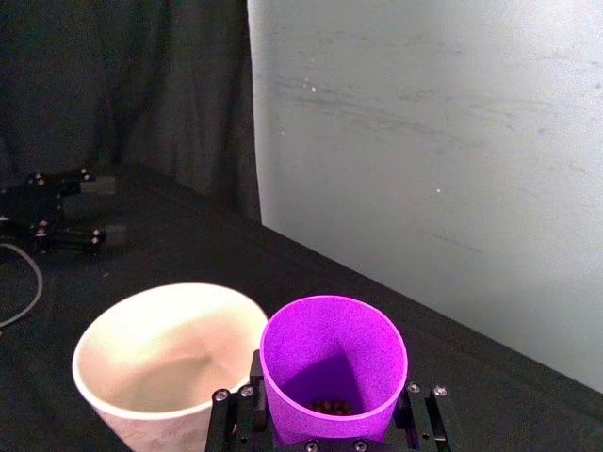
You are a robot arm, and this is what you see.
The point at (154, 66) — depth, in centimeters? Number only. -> 80.5
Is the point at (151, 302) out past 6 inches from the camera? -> Yep
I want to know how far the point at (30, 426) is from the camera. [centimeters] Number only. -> 28.1
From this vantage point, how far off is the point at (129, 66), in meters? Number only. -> 0.780
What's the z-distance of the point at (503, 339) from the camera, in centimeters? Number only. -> 70.1
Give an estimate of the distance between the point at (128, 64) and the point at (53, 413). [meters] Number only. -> 0.714
